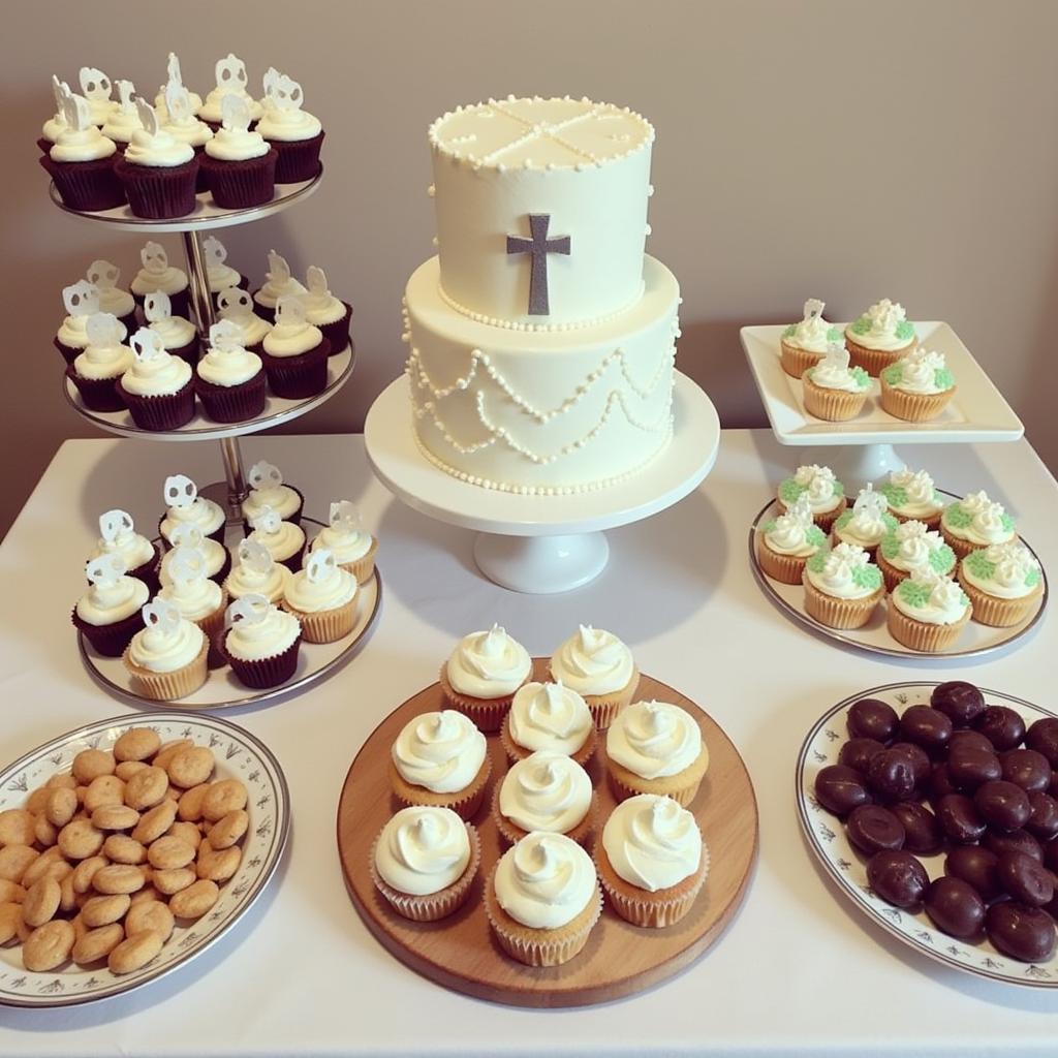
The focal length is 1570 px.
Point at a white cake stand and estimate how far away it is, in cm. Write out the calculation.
Location: (541, 522)
Opposite edges: (390, 490), (704, 477)
Size in the image = √((704 − 390)² + (490 − 477)²) = 314 px
Physical size ≈ 24.3 cm
Depth = focal length × physical size / size in the image = 1570 × 24.3 / 314 = 121.5 cm
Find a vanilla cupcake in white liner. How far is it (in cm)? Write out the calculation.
Location: (542, 899)
Opposite edges: (535, 965), (550, 834)
Size in the image = √((550 − 535)² + (965 − 834)²) = 132 px
Physical size ≈ 8.2 cm
Depth = focal length × physical size / size in the image = 1570 × 8.2 / 132 = 97.5 cm
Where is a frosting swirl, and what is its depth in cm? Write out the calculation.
Location: (653, 842)
Opposite edges: (608, 819), (698, 867)
Size in the image = √((698 − 608)² + (867 − 819)²) = 102 px
Physical size ≈ 6.5 cm
Depth = focal length × physical size / size in the image = 1570 × 6.5 / 102 = 100.0 cm
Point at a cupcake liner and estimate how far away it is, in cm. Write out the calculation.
Location: (539, 938)
Opposite edges: (489, 924), (587, 937)
Size in the image = √((587 − 489)² + (937 − 924)²) = 99 px
Physical size ≈ 6.2 cm
Depth = focal length × physical size / size in the image = 1570 × 6.2 / 99 = 98.3 cm
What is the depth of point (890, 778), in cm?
105.7
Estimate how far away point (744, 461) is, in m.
1.448
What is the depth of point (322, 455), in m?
1.481
